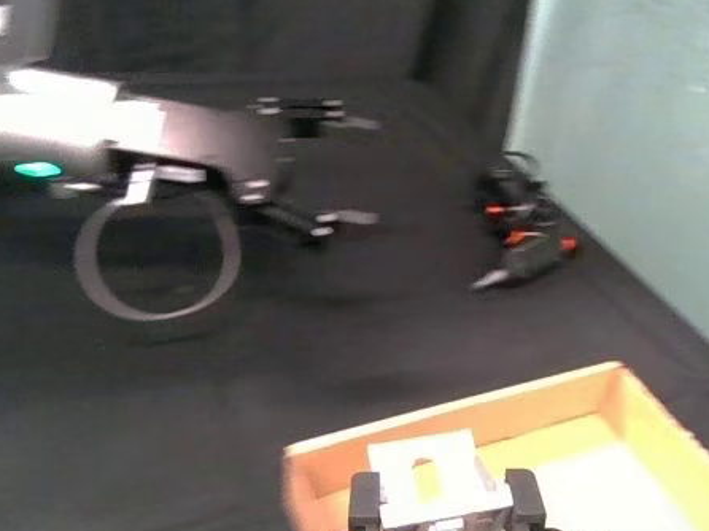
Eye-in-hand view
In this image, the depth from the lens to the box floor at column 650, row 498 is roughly 0.333m.
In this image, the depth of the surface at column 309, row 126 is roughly 0.398m.
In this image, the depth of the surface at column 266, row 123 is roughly 0.374m.
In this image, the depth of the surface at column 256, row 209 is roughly 0.349m.
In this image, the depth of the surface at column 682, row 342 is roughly 0.446m.
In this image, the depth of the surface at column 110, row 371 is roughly 0.367m.
